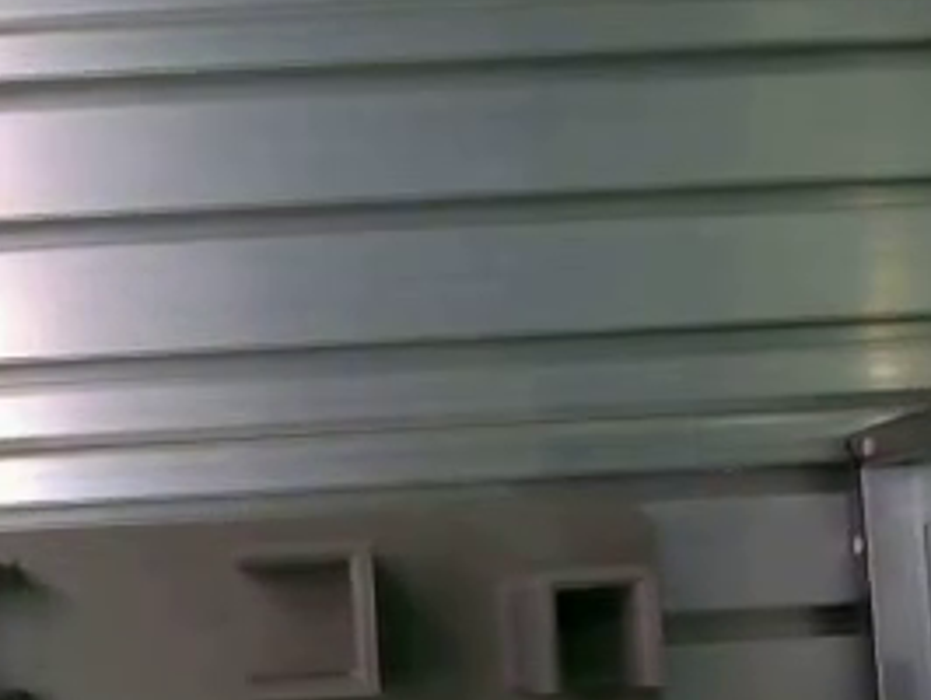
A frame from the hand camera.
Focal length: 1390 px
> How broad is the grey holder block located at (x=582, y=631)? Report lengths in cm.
3.9 cm
